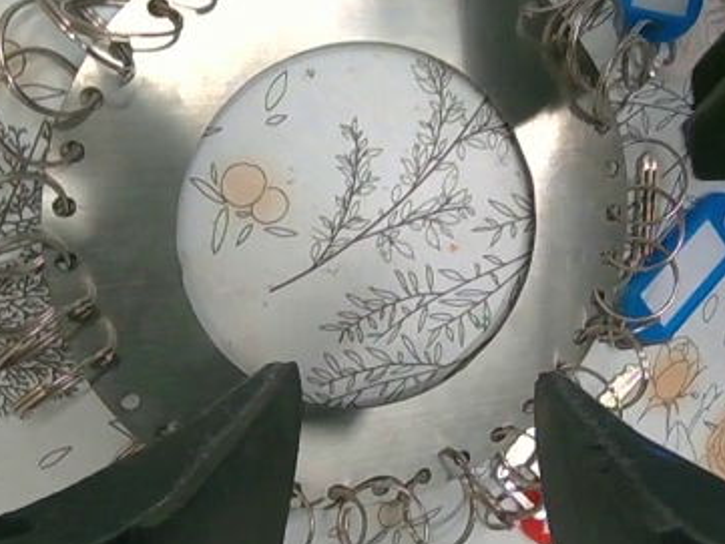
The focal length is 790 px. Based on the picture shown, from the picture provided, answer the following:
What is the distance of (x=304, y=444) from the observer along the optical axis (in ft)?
0.641

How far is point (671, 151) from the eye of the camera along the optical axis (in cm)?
20.6

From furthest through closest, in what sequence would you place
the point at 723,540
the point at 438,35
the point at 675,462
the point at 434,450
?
the point at 434,450 > the point at 438,35 > the point at 675,462 > the point at 723,540

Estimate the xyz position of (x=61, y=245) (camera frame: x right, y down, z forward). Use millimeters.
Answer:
(-63, -5, 170)

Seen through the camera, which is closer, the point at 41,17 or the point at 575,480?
the point at 575,480

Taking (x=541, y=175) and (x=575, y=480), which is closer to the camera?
(x=575, y=480)

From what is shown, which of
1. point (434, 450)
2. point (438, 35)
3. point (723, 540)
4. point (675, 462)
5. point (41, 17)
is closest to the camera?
point (723, 540)

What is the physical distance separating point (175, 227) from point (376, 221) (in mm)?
46

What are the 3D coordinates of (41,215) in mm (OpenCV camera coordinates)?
(-66, -12, 168)

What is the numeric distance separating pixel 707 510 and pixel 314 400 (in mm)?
126

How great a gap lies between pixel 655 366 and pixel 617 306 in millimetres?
25

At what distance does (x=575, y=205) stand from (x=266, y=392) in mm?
108

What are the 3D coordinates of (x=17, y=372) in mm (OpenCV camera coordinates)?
(-74, 22, 174)

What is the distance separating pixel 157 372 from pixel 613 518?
0.121 m

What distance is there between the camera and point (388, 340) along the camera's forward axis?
0.643ft

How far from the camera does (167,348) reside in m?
0.181

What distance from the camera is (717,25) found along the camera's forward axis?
0.663ft

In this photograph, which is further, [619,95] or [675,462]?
[619,95]

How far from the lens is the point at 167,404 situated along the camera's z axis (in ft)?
0.603

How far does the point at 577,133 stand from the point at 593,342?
0.056 metres

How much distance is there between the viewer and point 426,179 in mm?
190

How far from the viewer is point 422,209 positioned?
0.629 feet

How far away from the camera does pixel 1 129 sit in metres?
0.164
